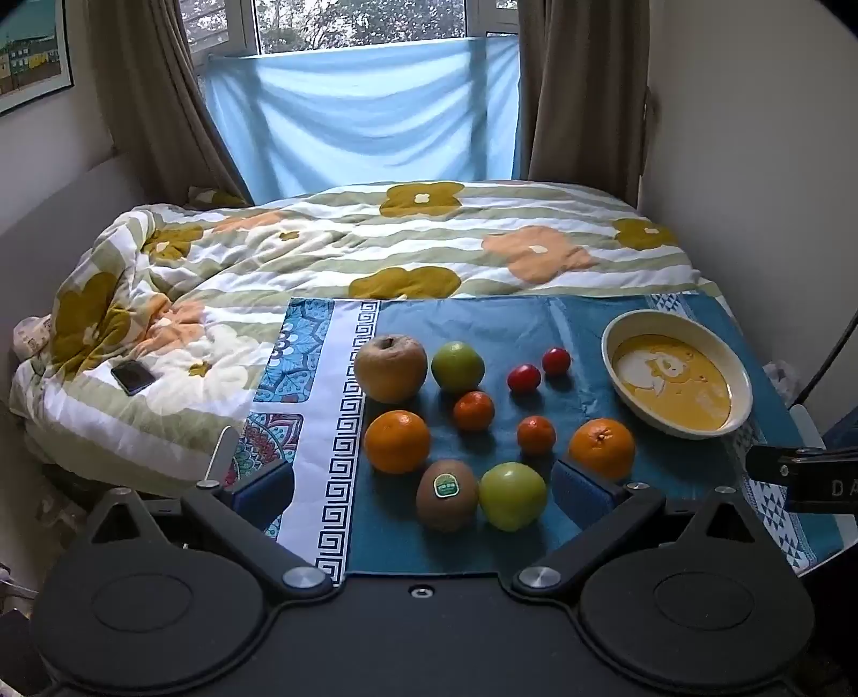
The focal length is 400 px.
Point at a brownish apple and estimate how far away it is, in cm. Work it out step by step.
Pixel: (391, 364)
Edges: (354, 369), (427, 369)
Size in pixels = 427 - 354 = 73 px
Physical size ≈ 7.1 cm
Distance = focal length * physical size / size in pixels = 400 * 7.1 / 73 = 38.9 cm
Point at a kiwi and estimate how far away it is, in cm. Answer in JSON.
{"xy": [448, 492], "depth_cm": 29.9}
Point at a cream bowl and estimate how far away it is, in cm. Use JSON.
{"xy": [636, 323], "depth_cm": 45.9}
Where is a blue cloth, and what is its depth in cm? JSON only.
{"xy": [305, 121], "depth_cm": 138.6}
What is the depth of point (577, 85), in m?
1.13
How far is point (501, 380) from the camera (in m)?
0.43
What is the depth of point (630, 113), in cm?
117.1
